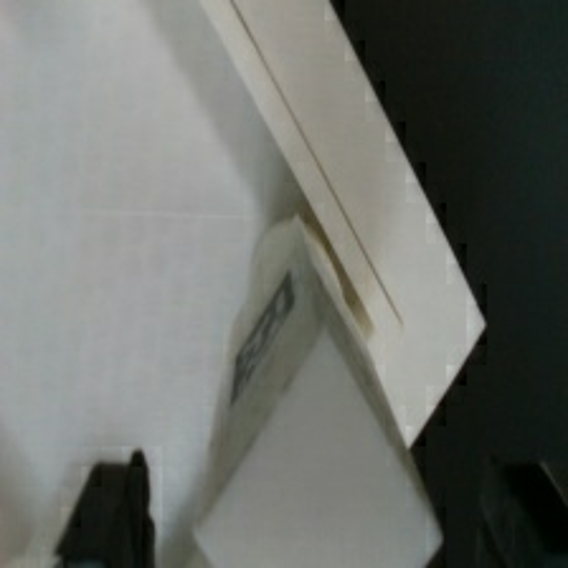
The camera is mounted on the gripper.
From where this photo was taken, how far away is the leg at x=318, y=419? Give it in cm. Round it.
From where the picture was taken, the leg at x=318, y=419 is about 6 centimetres away.
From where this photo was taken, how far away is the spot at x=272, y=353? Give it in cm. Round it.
From where the picture was taken, the spot at x=272, y=353 is about 8 centimetres away.
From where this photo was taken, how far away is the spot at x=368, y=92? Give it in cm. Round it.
From where the picture was taken, the spot at x=368, y=92 is about 12 centimetres away.
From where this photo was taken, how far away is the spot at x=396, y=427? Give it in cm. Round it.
From where the picture was taken, the spot at x=396, y=427 is about 8 centimetres away.
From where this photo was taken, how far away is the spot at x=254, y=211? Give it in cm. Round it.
From where the picture was taken, the spot at x=254, y=211 is about 15 centimetres away.
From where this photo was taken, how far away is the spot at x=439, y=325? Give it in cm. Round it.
From where the picture was taken, the spot at x=439, y=325 is about 13 centimetres away.
